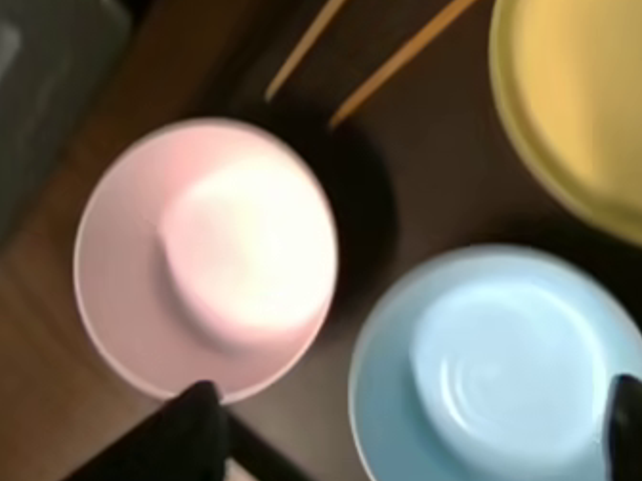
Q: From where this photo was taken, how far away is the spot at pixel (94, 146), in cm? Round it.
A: 35 centimetres from the camera.
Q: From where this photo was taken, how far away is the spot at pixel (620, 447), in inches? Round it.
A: Depth: 3 inches.
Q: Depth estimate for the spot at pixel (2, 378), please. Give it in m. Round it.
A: Depth: 0.36 metres.
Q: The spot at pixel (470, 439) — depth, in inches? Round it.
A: Somewhere near 11 inches.
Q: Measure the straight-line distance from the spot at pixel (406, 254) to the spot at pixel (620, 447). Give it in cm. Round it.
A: I'd say 21 centimetres.
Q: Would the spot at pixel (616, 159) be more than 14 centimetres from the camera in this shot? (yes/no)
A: Yes
